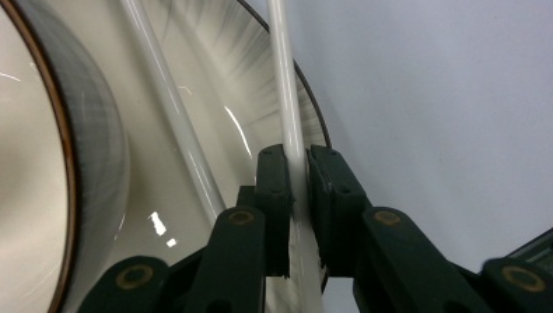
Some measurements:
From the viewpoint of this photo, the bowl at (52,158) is 10 centimeters away.
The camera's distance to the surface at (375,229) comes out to 7 centimeters.
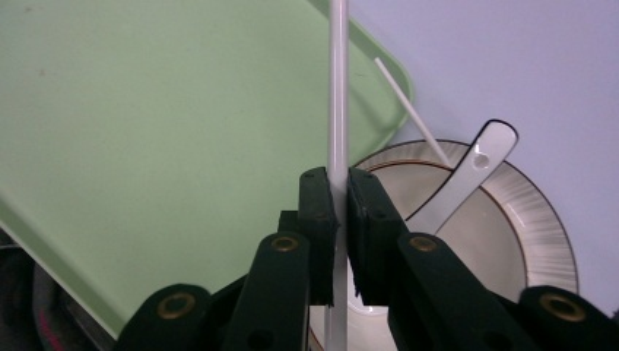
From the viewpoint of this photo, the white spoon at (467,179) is 15 centimeters away.
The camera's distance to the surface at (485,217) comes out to 22 centimeters.
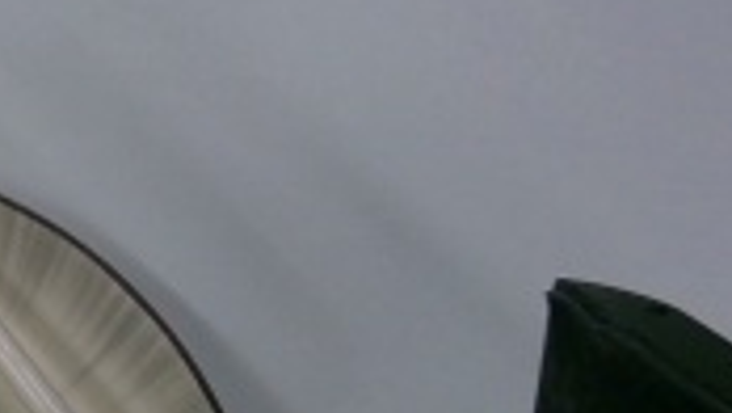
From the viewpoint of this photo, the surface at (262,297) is 20 centimeters away.
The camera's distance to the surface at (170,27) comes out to 22 centimeters.
